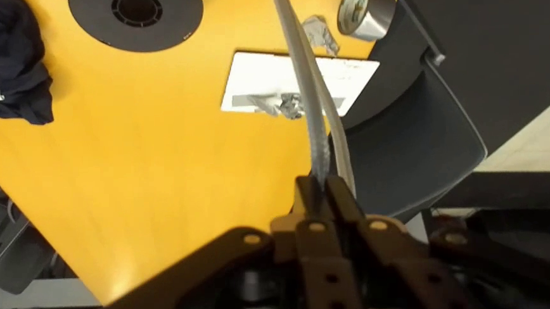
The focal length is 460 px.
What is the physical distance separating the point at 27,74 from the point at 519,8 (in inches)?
90.12

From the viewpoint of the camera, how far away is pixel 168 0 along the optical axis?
0.679 m

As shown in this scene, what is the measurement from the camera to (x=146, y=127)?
1.109 meters

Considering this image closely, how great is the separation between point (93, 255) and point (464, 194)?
3.577 metres

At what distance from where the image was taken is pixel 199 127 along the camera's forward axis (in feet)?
3.727

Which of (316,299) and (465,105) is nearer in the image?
(316,299)

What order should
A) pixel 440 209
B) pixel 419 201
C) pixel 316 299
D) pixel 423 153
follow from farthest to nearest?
pixel 440 209 > pixel 419 201 > pixel 423 153 > pixel 316 299

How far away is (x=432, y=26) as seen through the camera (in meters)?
2.357

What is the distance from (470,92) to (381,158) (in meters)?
1.937

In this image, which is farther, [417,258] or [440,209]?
[440,209]

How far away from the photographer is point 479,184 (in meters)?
4.297

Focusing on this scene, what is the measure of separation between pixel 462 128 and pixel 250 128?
0.482 m

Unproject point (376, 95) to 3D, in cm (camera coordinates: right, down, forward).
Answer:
(57.1, -33.7, 268.2)

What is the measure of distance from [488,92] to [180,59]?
8.322 feet

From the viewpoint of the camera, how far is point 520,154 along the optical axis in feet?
12.570

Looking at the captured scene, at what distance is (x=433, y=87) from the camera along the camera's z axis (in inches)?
42.30

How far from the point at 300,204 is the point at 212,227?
1.672 meters

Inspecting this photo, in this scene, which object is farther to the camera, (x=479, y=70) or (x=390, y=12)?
(x=479, y=70)

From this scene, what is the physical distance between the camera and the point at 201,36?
33.64 inches

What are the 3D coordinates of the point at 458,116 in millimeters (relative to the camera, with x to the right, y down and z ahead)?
(388, -81, 1023)

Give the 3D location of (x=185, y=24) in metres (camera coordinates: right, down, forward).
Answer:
(-0.142, -0.207, 0.725)

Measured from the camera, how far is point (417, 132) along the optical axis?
116.1cm

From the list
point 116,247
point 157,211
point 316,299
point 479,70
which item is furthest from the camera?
point 479,70
